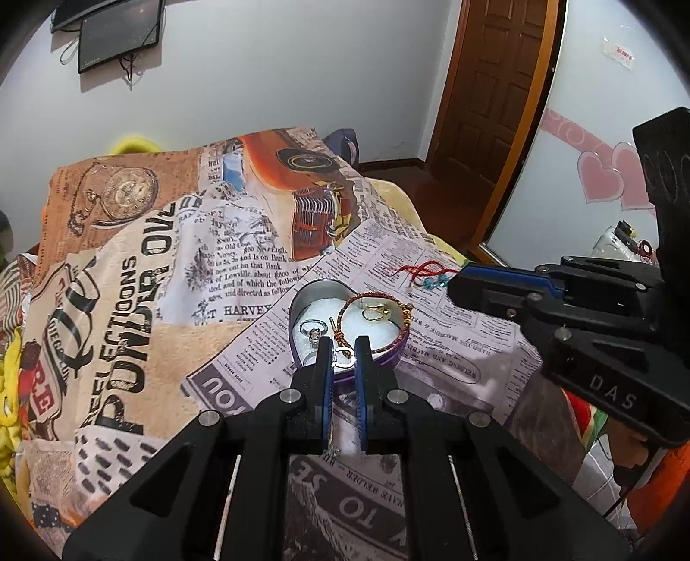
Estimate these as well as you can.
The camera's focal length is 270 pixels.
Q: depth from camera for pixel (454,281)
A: 126 millimeters
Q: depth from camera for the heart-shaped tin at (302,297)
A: 231 millimeters
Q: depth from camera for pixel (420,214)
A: 1535 millimeters
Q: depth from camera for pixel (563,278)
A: 107 millimeters
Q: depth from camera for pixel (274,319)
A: 242 millimeters
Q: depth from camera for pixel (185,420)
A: 149 millimeters
